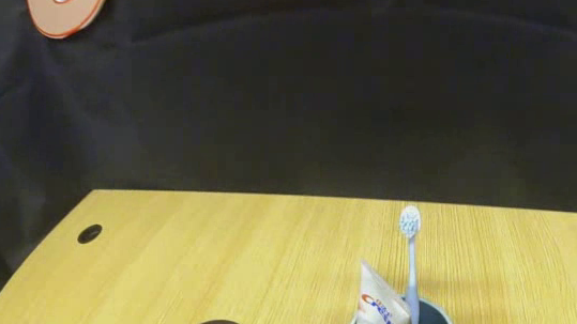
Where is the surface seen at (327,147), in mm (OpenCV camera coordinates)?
(49, -23, 447)

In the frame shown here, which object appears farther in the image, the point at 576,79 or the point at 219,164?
the point at 219,164

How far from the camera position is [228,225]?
0.51 m

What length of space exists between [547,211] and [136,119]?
658 millimetres

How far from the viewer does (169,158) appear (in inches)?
22.21

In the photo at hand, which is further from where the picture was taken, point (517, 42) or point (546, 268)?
point (546, 268)

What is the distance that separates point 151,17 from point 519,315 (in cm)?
58.4

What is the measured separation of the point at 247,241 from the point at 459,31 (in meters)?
0.40

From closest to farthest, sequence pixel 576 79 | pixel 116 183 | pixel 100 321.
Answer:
pixel 576 79
pixel 100 321
pixel 116 183

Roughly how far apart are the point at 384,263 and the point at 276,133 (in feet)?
0.77

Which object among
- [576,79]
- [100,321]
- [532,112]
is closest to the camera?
[576,79]

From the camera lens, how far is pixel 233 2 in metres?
0.34

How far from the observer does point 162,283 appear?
1.376 ft

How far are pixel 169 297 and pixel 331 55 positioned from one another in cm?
37.9

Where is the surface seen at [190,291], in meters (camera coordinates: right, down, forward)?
(-0.132, 0.178, 0.398)

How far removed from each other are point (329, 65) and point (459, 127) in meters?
0.17

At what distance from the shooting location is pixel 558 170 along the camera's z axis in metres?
0.34

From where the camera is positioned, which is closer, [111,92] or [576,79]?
[576,79]

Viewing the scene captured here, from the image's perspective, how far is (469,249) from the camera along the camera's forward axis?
1.225ft

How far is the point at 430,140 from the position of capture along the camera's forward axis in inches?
15.23

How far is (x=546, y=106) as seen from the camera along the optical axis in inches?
11.67

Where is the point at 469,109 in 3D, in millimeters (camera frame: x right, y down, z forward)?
(194, -75, 341)

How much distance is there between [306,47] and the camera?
0.36 meters
